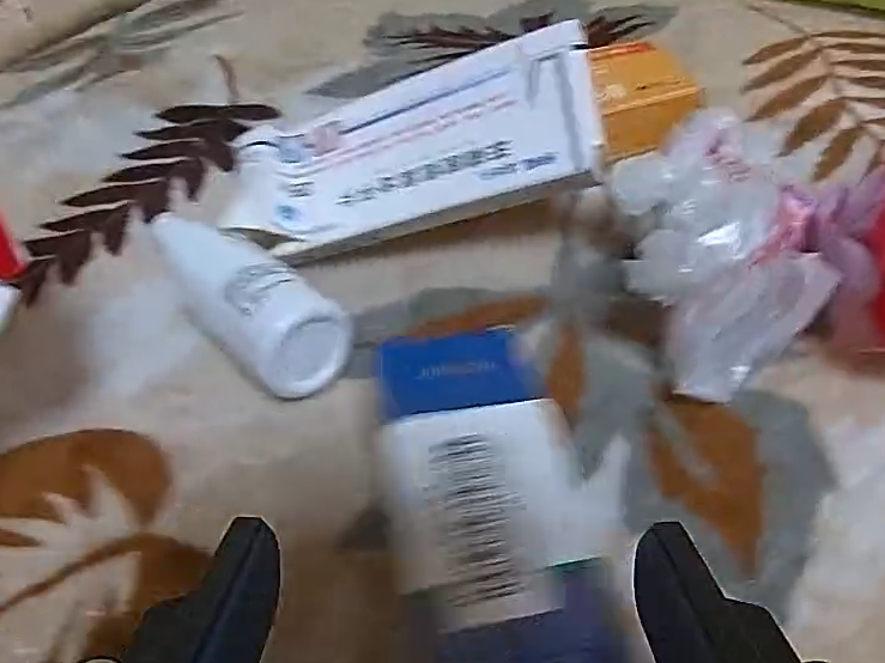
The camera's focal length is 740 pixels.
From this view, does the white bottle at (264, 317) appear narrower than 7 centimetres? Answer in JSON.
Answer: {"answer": true}
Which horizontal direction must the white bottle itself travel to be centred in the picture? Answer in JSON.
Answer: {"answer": "right"}
